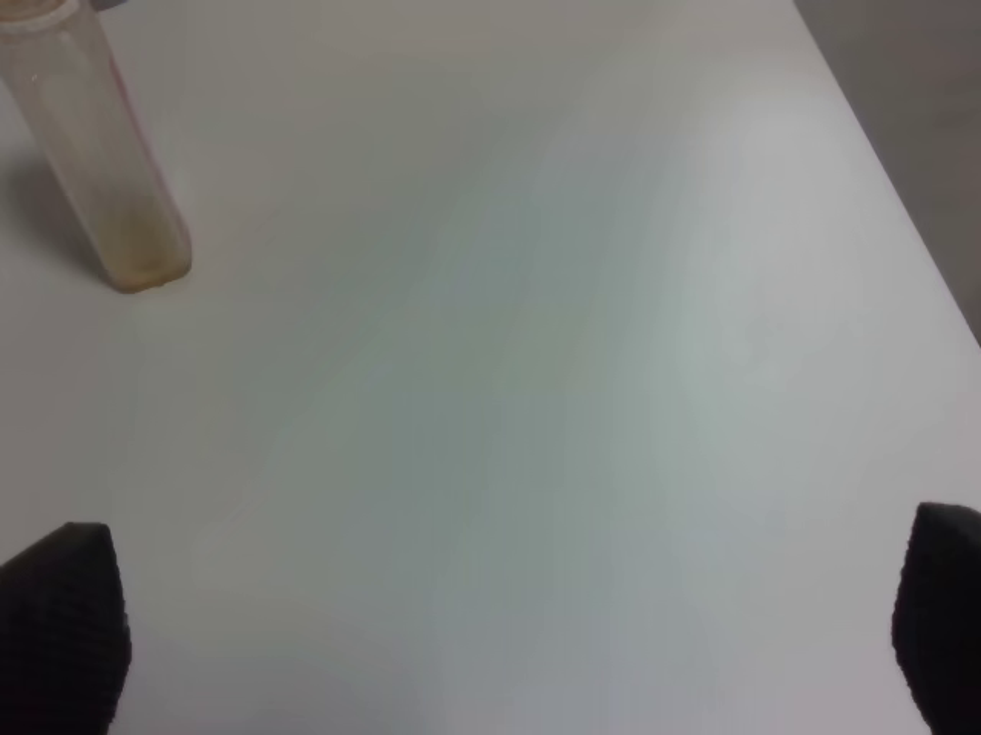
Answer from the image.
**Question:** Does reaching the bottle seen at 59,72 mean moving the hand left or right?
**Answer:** That's left.

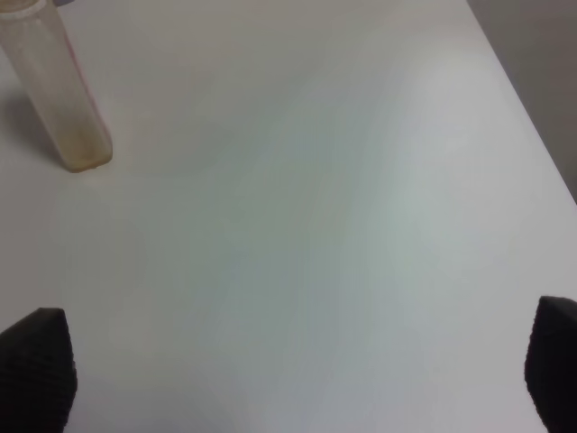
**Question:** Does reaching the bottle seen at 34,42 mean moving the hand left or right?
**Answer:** That's left.

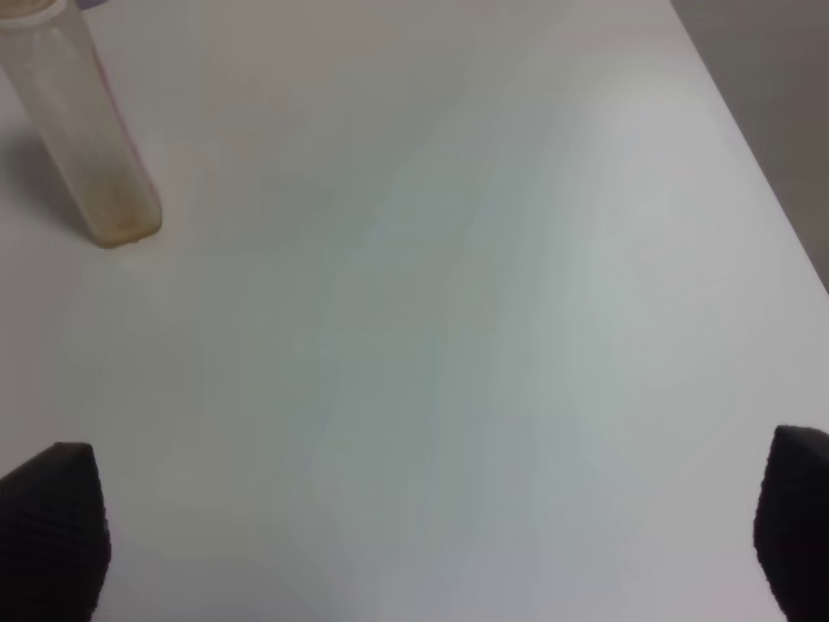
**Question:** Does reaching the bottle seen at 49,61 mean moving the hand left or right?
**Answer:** That's left.

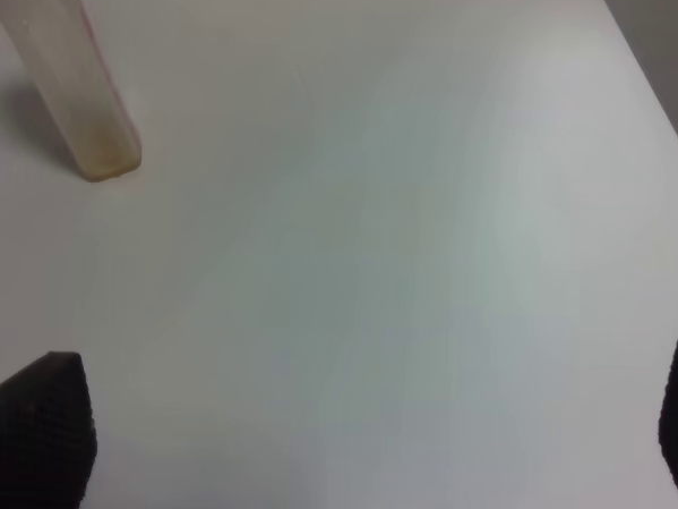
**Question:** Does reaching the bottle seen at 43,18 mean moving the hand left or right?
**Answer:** That's left.

